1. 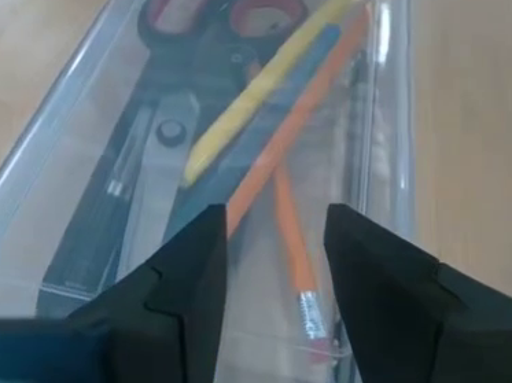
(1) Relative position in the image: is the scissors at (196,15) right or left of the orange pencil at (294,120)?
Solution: Left.
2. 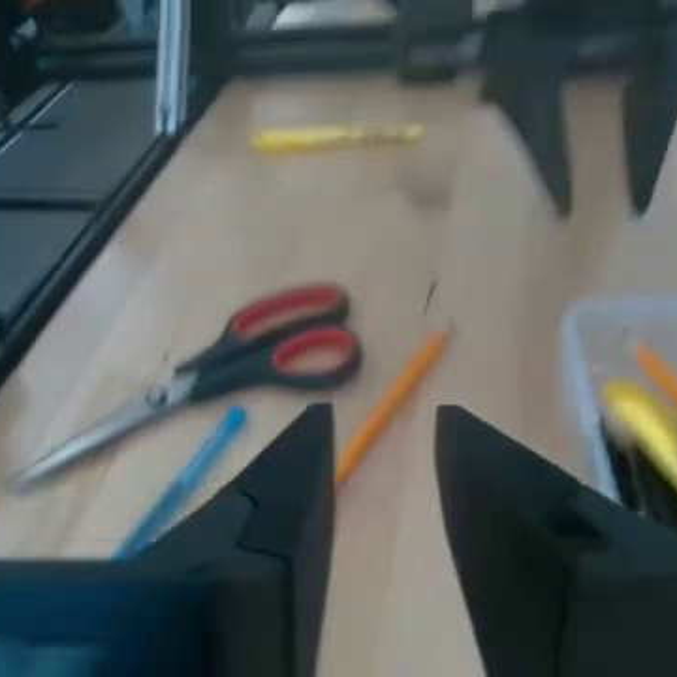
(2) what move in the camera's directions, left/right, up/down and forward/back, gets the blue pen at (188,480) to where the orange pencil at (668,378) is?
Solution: 218 millimetres to the right, then 48 millimetres up, then 12 millimetres back.
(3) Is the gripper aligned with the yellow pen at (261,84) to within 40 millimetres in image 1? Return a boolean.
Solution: True
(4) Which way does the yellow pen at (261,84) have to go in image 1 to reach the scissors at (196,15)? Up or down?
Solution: Up.
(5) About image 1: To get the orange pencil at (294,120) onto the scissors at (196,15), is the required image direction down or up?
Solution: Up.
